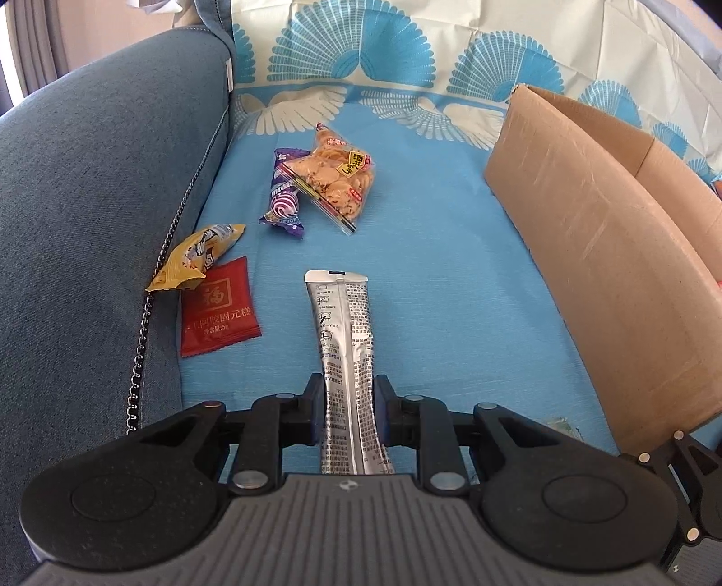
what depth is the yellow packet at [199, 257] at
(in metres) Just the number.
0.206
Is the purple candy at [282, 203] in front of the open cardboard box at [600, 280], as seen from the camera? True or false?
False.
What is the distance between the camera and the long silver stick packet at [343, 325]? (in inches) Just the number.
6.2
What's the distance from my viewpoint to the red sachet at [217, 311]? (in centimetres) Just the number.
21.5
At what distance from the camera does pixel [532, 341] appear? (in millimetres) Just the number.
224
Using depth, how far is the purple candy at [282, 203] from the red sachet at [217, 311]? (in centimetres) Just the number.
10.6
